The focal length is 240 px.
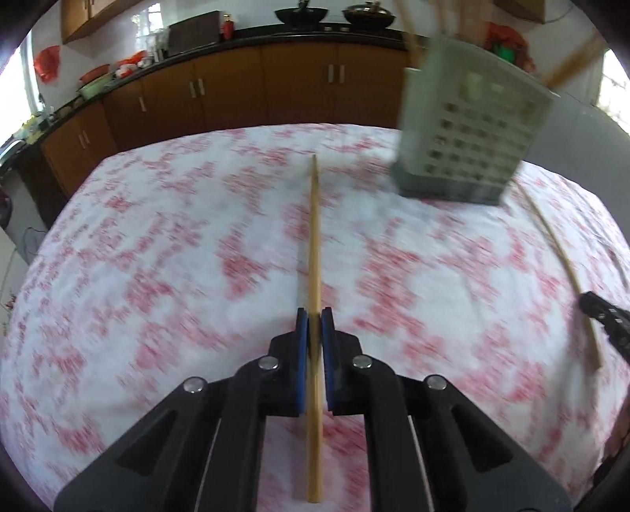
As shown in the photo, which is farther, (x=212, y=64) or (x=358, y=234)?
(x=212, y=64)

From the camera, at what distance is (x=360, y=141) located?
255mm

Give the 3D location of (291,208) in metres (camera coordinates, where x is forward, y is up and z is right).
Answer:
(0.182, 0.037, -0.017)

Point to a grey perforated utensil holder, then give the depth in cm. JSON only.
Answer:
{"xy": [468, 130], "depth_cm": 13.7}

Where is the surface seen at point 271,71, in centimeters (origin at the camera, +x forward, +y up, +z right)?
(94.3, 93.5, -21.3)

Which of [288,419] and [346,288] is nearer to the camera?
[288,419]

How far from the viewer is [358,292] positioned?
13.9 cm

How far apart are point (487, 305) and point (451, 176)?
112 mm

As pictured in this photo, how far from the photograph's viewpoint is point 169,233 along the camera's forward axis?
0.17m

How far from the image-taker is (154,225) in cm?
17.4

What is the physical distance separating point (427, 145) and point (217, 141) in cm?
24.2

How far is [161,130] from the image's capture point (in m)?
1.14

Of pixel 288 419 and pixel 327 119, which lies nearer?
pixel 288 419

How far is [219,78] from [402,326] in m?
1.38

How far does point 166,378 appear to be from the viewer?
0.10m

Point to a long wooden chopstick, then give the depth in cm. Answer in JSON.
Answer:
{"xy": [315, 236], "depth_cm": 16.1}

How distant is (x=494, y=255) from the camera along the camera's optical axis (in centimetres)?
15.6

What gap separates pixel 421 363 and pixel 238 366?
97 millimetres

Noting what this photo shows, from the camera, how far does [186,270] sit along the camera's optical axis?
0.15m
